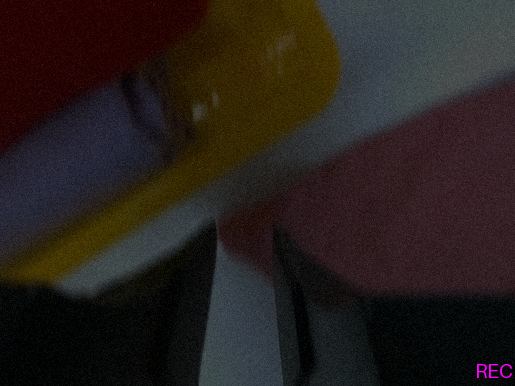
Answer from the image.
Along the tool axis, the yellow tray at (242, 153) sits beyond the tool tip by 0.6 cm.
